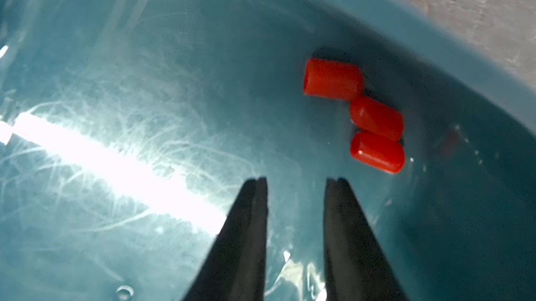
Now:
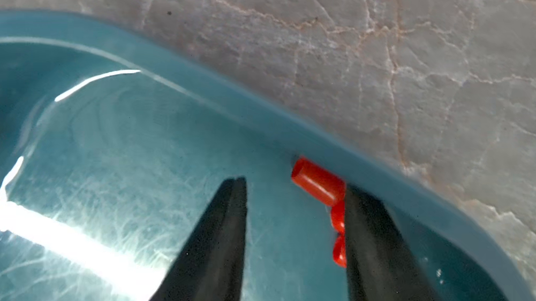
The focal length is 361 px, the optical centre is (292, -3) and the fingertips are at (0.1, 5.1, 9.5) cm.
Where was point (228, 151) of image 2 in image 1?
[238, 43]
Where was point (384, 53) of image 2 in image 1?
out of view
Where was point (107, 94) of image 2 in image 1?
out of view
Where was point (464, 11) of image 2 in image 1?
out of view
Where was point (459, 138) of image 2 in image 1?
[494, 34]
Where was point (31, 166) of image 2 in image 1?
[24, 52]
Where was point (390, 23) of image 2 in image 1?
out of view
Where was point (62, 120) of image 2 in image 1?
[54, 1]
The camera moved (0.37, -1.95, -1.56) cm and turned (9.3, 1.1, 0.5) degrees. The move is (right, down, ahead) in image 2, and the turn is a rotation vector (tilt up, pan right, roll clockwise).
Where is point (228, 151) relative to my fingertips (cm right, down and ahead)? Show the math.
In image 1: (238, 43)
Lens distortion: small, but non-square pixels can throw off triangulation
Depth ~ 12.9 cm
Right of the camera ~ -2.3 cm
Down from the camera ~ 5.1 cm
From the fingertips = (right, down, depth) - fingertips = (-2.3, 5.1, 12.9) - (0.1, 5.1, 9.5) = (-2.4, 0.0, 3.4) cm
Is that point where the fingertips would close? no
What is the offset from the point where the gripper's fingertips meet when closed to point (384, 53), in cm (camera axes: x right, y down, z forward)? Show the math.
In image 1: out of view, so can't triangulate
Depth ~ 13.9 cm
Right of the camera ~ 3.5 cm
Down from the camera ~ 2.0 cm
From the fingertips = (right, down, depth) - fingertips = (3.5, 2.0, 13.9) - (0.1, 5.1, 9.5) = (3.4, -3.1, 4.4) cm
Is that point where the fingertips would close? no
